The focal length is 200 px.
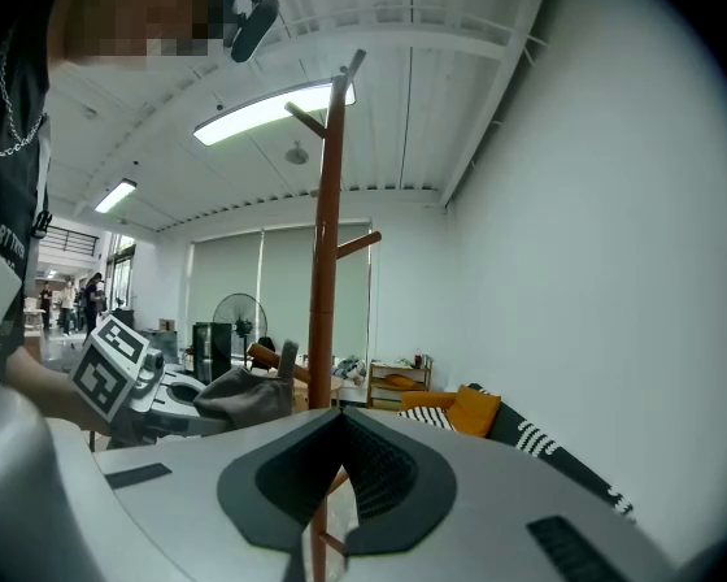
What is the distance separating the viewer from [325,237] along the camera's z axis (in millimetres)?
262

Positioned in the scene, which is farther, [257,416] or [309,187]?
[309,187]

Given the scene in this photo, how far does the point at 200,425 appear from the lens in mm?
149

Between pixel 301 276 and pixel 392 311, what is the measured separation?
135.7cm

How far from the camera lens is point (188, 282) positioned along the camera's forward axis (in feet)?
9.571

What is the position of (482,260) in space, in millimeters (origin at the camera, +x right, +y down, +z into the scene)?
(1086, -291, 1670)

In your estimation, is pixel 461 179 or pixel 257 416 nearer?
pixel 257 416

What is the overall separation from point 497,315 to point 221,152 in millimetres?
3003

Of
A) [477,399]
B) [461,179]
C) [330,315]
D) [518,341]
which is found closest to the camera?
[330,315]

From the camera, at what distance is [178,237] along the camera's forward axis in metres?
2.884

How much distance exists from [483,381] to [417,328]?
0.998 meters

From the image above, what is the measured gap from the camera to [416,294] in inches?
93.21

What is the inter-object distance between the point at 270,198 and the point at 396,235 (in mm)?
1875

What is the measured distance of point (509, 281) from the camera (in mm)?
1250

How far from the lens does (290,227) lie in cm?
281.7

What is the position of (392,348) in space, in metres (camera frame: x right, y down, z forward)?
(0.358, 0.693, 2.296)

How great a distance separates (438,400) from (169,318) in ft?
14.669

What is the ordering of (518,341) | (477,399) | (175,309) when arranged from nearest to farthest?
(518,341) → (477,399) → (175,309)

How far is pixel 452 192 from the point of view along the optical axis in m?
2.183

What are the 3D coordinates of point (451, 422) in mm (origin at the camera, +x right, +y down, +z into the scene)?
(715, 1029, 1304)

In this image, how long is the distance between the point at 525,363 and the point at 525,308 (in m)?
0.339

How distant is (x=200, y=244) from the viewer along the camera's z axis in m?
2.992

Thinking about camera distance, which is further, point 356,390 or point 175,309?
point 175,309
